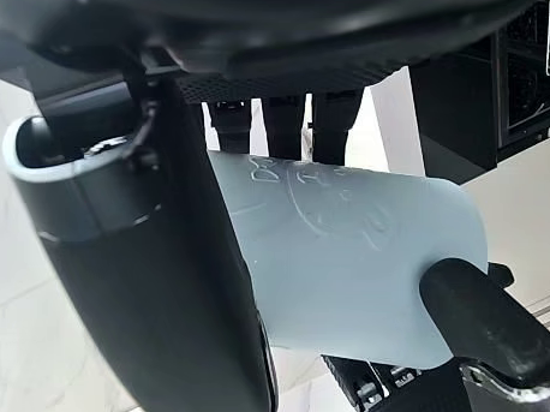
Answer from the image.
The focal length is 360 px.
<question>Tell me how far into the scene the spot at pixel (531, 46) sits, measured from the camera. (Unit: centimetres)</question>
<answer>40.1</answer>
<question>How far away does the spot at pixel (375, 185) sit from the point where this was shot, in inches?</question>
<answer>5.3</answer>
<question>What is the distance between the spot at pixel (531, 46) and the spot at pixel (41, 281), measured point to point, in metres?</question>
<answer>0.701</answer>
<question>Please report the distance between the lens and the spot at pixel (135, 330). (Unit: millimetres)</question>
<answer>69</answer>
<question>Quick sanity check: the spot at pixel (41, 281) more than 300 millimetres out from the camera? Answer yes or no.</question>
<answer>Yes</answer>
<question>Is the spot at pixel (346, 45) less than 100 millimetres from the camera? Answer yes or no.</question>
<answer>Yes</answer>
